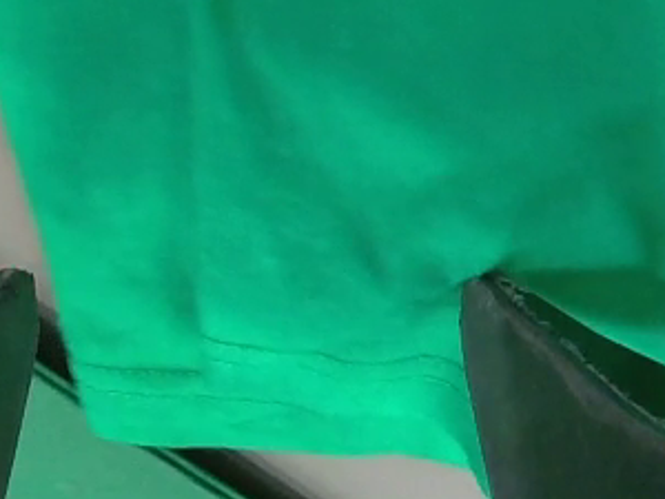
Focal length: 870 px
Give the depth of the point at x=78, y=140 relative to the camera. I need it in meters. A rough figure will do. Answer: 0.16
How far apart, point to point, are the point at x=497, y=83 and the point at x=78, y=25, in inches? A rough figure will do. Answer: 3
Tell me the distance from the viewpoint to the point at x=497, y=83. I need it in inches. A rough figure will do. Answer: 5
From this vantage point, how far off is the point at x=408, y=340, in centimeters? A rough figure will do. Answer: 17
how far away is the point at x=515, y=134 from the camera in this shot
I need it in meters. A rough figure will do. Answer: 0.13
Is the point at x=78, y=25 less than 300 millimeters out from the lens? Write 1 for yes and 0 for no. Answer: 1
